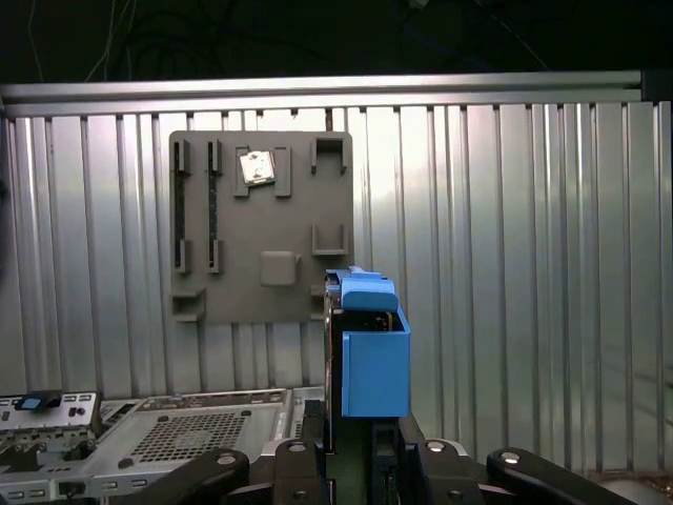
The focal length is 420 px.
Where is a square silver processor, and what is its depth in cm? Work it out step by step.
Location: (258, 162)
Opposite edges: (255, 152), (260, 183)
Size in the image = √((260 − 255)² + (183 − 152)²) = 31 px
True size ≈ 3.5 cm
Depth = focal length × true size ÷ size in the image = 420 × 3.5 ÷ 31 = 47.4 cm
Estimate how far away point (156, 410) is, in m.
0.429
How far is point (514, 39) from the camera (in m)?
1.340
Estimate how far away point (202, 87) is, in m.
0.473
